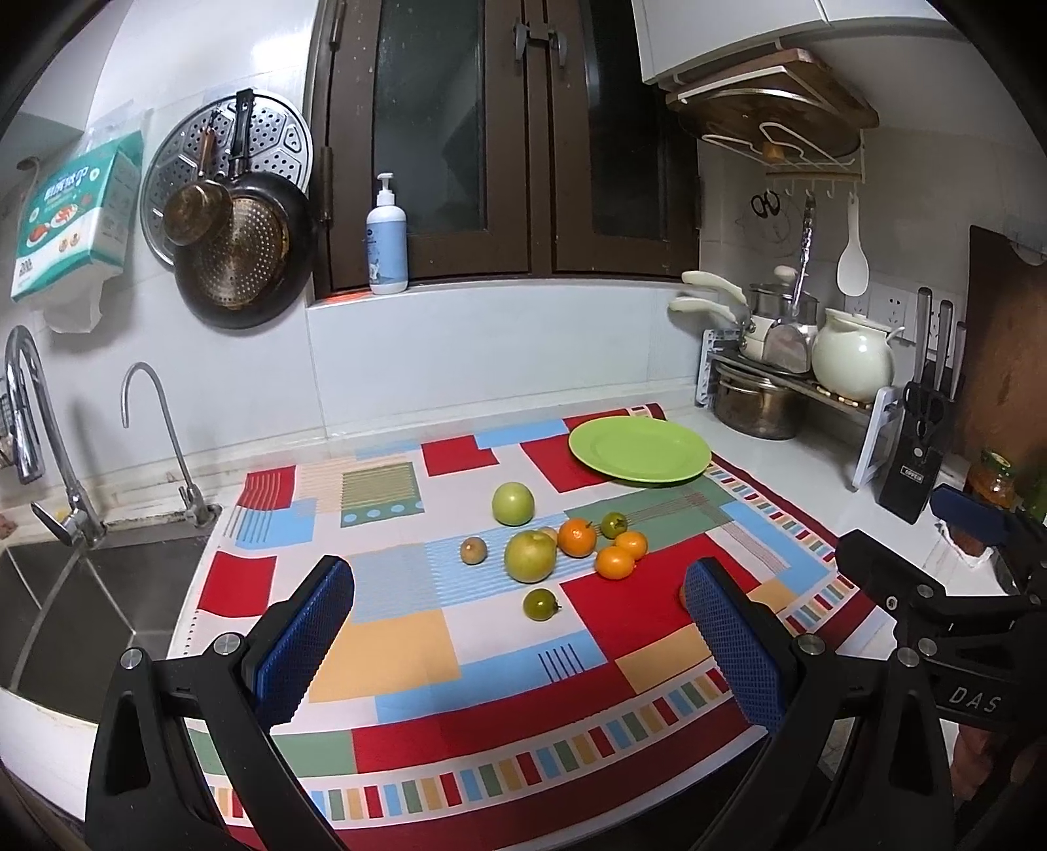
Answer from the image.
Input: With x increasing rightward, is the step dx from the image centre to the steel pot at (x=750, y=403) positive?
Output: yes
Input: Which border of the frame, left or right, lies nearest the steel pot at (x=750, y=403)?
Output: right
